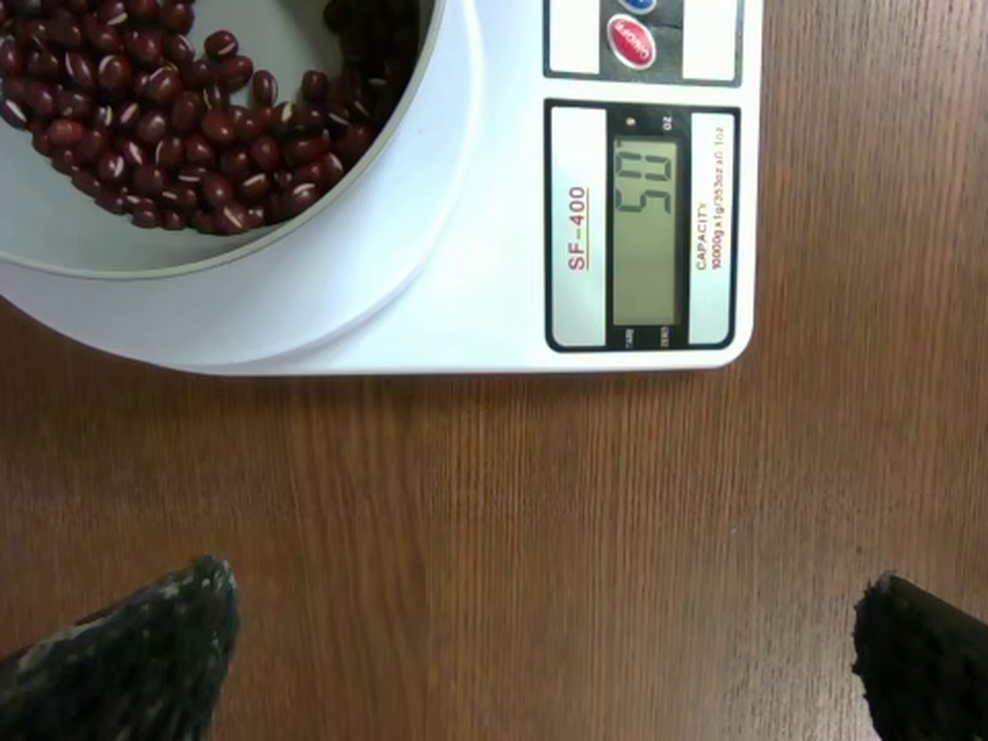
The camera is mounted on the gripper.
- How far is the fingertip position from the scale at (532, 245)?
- 112 mm
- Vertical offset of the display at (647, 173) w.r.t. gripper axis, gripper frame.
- Up by 40 mm
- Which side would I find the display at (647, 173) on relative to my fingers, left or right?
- Right
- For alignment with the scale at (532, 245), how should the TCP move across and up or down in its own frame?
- Left by 7 mm, up by 23 mm
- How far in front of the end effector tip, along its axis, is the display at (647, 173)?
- 122 mm
